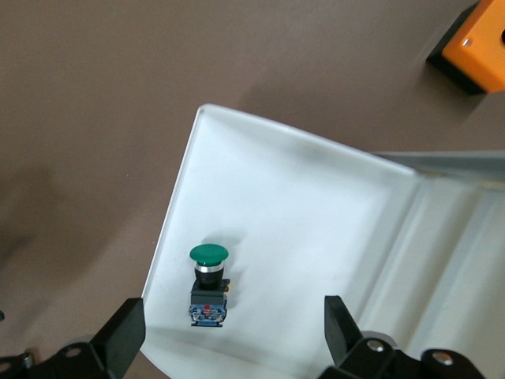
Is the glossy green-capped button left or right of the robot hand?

Left.

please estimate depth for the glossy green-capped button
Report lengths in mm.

302 mm.

